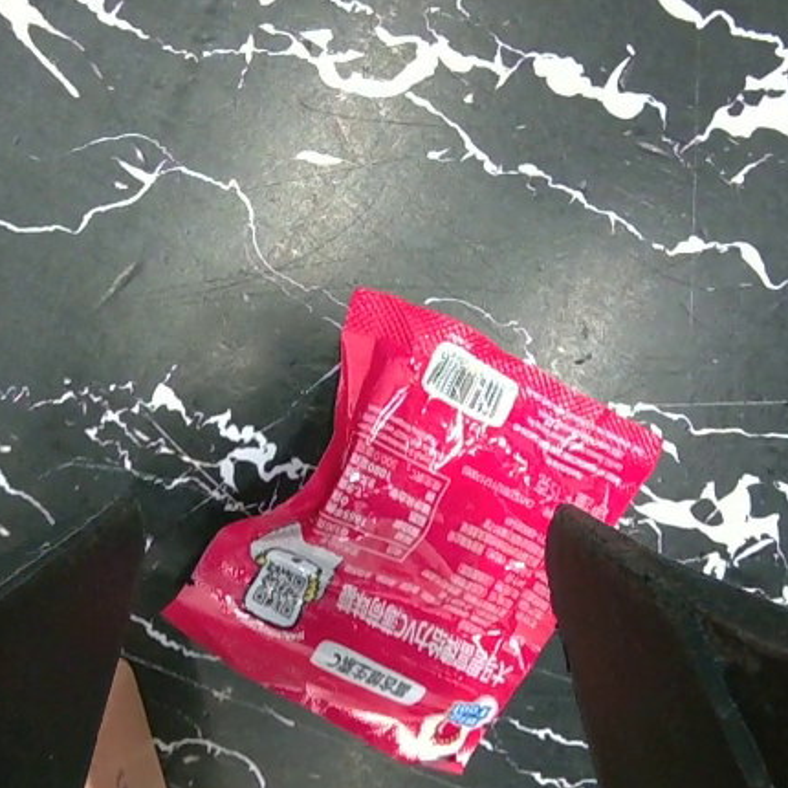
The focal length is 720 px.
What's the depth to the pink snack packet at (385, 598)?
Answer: 17.8cm
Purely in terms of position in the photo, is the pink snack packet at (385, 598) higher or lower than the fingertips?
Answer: lower
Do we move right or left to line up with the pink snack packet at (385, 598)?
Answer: right
